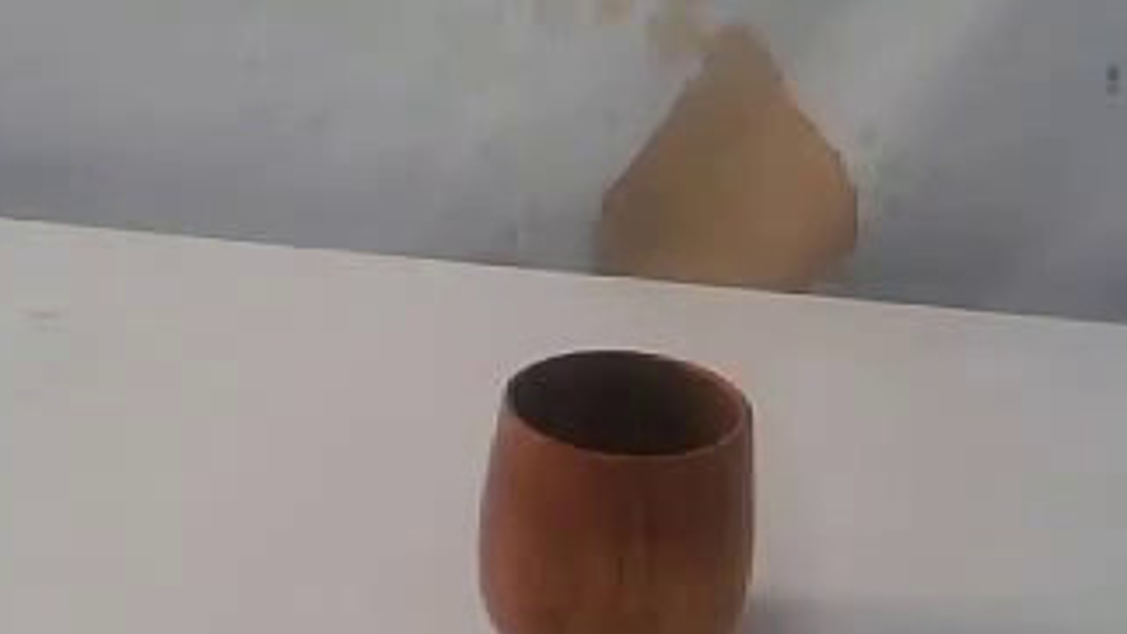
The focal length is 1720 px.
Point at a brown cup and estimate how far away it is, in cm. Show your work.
Position in the image: (614, 513)
Edge pixels: (481, 521), (750, 521)
Apparent span = 750 - 481 = 269 px
Physical span: about 6.9 cm
Distance = focal length * physical span / apparent span = 1720 * 6.9 / 269 = 44.1 cm
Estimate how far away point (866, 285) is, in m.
0.753
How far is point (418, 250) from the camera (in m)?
0.771
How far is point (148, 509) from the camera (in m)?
0.537
